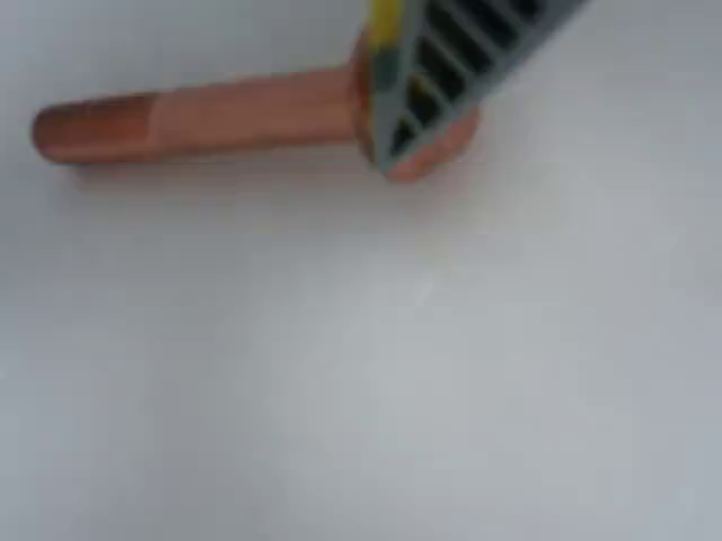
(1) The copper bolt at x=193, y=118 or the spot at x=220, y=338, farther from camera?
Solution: spot at x=220, y=338
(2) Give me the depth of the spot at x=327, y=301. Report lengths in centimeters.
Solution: 15.6
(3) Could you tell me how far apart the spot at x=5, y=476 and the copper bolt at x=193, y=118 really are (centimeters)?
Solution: 10.4
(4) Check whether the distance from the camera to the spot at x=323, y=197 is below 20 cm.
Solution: yes
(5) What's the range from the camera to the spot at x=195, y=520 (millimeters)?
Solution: 151
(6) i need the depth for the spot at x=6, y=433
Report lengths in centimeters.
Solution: 12.8
